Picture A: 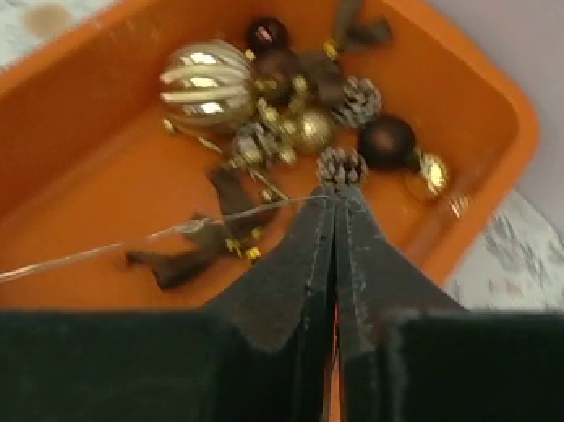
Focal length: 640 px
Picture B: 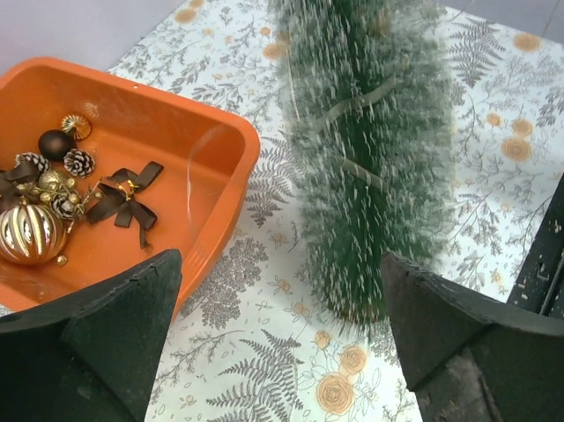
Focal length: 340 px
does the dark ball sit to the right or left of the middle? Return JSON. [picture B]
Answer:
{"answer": "left"}
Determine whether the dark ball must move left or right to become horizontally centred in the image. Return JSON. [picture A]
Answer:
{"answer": "left"}
